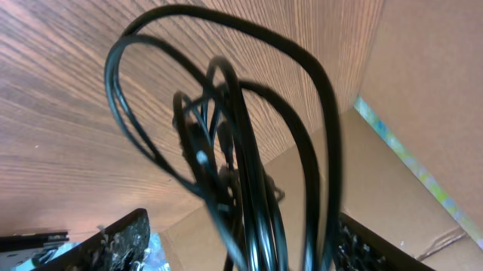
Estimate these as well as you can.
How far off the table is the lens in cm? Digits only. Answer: 22
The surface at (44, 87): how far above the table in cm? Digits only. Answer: 0
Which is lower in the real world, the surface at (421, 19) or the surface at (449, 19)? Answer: surface at (421, 19)
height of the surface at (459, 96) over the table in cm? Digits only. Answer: 18
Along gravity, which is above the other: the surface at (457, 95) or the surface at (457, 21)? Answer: surface at (457, 95)
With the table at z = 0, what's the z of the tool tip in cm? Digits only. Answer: 21
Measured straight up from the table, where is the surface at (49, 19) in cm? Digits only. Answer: 0
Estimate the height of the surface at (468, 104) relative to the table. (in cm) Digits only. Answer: 20
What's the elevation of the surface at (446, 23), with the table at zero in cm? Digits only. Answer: 10
